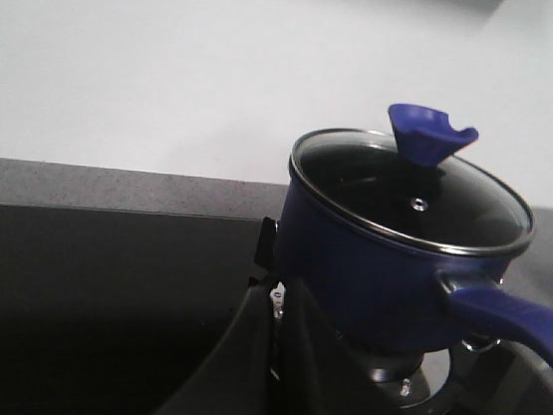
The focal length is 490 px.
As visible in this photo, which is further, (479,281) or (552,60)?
(552,60)

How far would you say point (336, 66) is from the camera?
22.24 inches

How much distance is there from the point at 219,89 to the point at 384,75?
0.198 metres

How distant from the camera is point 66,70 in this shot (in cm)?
49.9

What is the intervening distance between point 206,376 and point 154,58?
19.27 inches

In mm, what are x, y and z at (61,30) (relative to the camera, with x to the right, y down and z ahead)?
(-210, -173, 478)

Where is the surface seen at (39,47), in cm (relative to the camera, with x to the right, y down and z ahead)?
(-23.3, -15.7, 48.1)

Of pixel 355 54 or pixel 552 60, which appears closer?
pixel 355 54

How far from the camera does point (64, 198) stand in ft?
1.638

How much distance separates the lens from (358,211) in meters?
0.286

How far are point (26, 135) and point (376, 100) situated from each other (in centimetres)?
39.9

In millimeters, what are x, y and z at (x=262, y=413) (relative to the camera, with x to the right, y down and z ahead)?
(-2, 28, 70)

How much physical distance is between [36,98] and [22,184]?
0.293 ft

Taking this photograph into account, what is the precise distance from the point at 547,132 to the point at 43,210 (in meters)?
0.635

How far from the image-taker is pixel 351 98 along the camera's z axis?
58.9 centimetres

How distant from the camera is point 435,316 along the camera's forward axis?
0.297 m

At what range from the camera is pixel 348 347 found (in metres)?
0.351

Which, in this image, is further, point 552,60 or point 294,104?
point 552,60

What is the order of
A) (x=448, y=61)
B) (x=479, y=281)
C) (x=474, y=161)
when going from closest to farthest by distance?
(x=479, y=281) < (x=448, y=61) < (x=474, y=161)

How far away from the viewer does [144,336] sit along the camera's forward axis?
0.370 m

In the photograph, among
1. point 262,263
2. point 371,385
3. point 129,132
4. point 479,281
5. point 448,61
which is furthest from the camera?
point 448,61

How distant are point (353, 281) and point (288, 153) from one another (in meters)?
0.334

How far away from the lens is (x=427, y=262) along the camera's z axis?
0.276m
